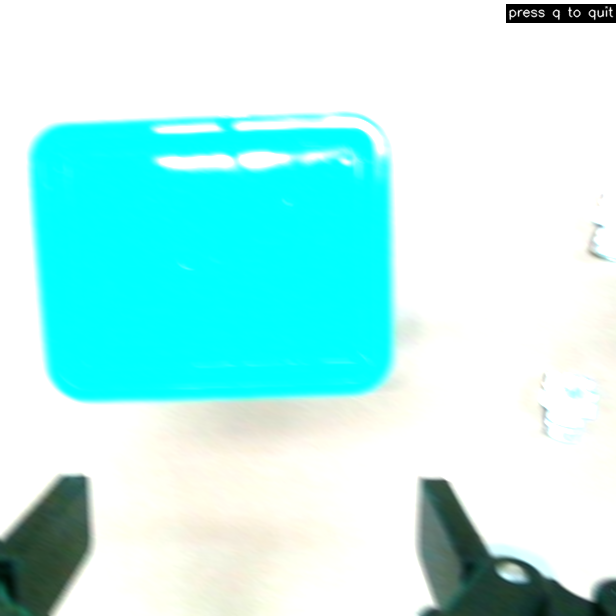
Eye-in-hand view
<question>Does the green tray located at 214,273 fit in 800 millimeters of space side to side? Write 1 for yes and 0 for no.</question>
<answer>1</answer>
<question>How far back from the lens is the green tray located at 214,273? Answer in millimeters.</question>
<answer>About 555 millimeters.</answer>
